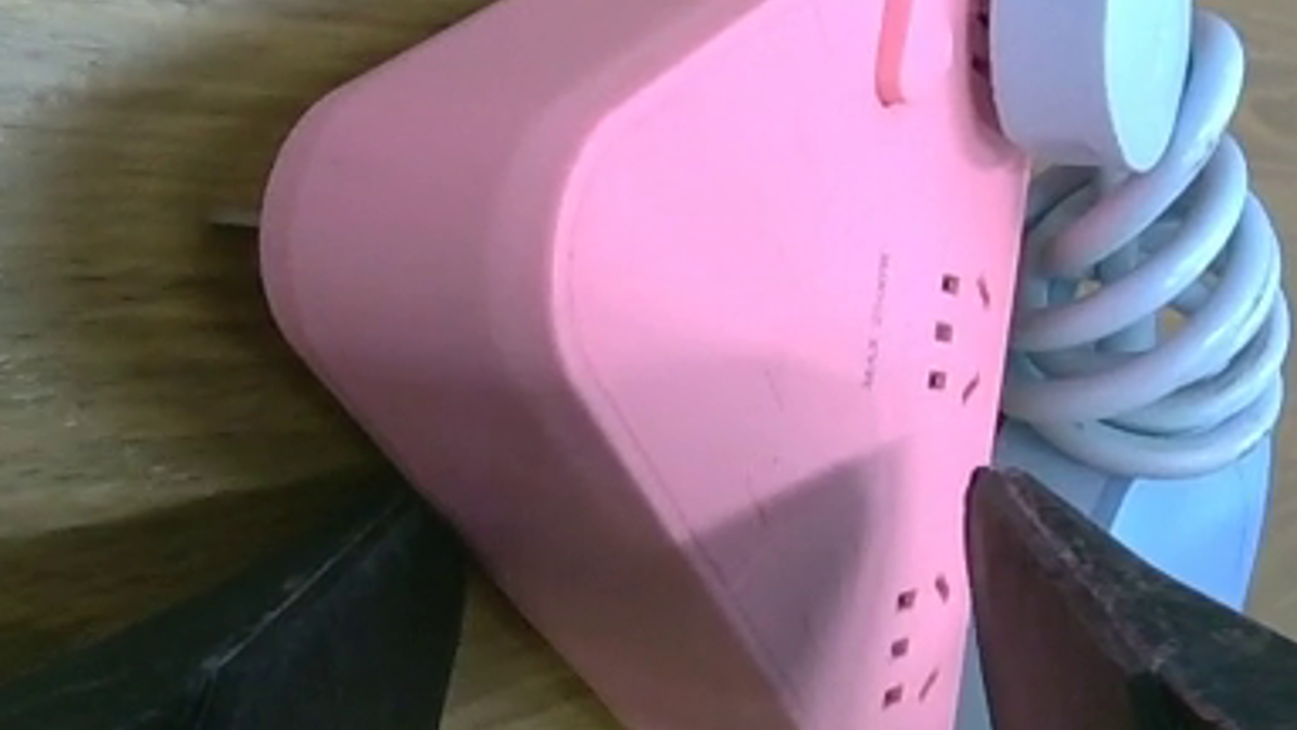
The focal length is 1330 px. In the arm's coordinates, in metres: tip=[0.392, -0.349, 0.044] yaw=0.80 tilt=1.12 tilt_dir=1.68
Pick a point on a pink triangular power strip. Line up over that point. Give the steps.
Pink triangular power strip: at (697, 336)
Going straight down, the gripper lands at: (717, 494)
Gap right in the image ≈ -0.024 m
Gap up in the image ≈ 0.022 m
Image right, in the arm's axes = (cos(yaw), sin(yaw)) = (cos(0.80), sin(0.80)) = (0.697, 0.717)
Image up, in the arm's axes = (-sin(yaw), cos(yaw)) = (-0.717, 0.697)
Move = gap right × image right + gap up × image up = -0.024 × (0.697, 0.717) + 0.022 × (-0.717, 0.697) = (-0.033, -0.002) m
Goal = tip + move = (0.392, -0.349) + (-0.033, -0.002) = (0.359, -0.351) m
Distance to move = √((-0.033)² + (-0.002)²) = 0.033 m
Lined up already (within 0.02 m)? 0.033 ≥ 0.02, so no
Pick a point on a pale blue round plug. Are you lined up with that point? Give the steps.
Pale blue round plug: at (1096, 25)
Going straight down, the gripper lands at: (717, 494)
Gap right in the image ≈ 0.031 m
Gap up in the image ≈ 0.053 m
Image right, in the arm's axes = (cos(yaw), sin(yaw)) = (cos(0.80), sin(0.80)) = (0.697, 0.717)
Image up, in the arm's axes = (-sin(yaw), cos(yaw)) = (-0.717, 0.697)
Move = gap right × image right + gap up × image up = 0.031 × (0.697, 0.717) + 0.053 × (-0.717, 0.697) = (-0.016, 0.059) m
Goal = tip + move = (0.392, -0.349) + (-0.016, 0.059) = (0.376, -0.290) m
Distance to move = √((-0.016)² + 0.059²) = 0.061 m
Lined up (within 0.02 m)? 0.061 ≥ 0.02, so no
